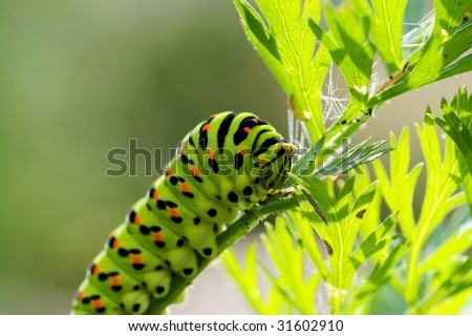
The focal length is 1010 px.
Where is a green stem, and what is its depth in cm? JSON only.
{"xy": [222, 246], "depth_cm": 13.3}
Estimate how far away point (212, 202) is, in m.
0.161
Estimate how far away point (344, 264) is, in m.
0.127
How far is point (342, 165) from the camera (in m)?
0.114
